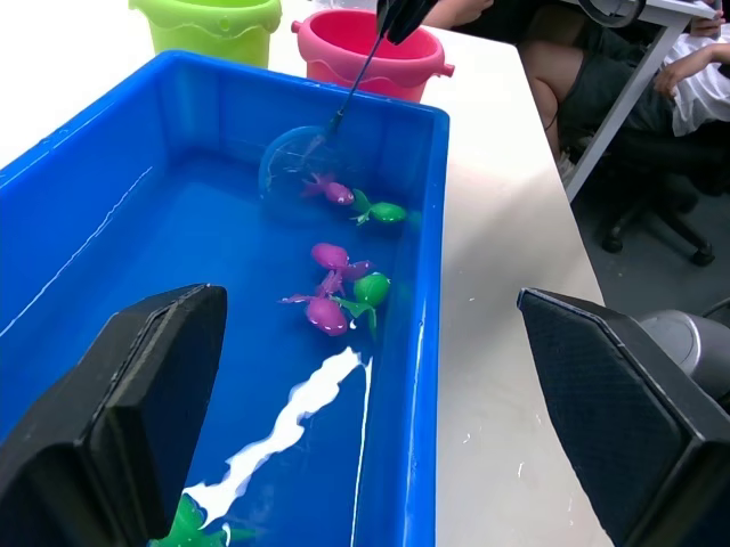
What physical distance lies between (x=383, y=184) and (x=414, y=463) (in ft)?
0.725

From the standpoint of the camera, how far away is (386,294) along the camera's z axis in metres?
0.249

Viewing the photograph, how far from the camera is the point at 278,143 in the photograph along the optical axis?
307 mm

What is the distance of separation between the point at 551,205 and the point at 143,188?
0.325 metres

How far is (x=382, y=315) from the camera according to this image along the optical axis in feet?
0.793

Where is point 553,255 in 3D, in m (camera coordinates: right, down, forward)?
(0.149, -0.013, 0.344)

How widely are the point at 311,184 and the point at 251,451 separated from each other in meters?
0.191

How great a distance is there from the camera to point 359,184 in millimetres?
322

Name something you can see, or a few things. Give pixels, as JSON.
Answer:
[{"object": "pink bucket", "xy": [365, 51]}]

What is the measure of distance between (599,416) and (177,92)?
0.308m

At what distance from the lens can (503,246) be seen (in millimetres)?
342

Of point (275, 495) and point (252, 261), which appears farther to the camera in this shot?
point (252, 261)

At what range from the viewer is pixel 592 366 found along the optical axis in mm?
72

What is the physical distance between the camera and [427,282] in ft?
0.618

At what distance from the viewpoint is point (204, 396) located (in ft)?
0.267

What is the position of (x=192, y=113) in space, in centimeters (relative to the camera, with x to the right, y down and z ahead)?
(-11.5, -10.9, 30.6)

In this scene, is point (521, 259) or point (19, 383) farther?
point (521, 259)

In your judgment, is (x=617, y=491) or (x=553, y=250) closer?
(x=617, y=491)
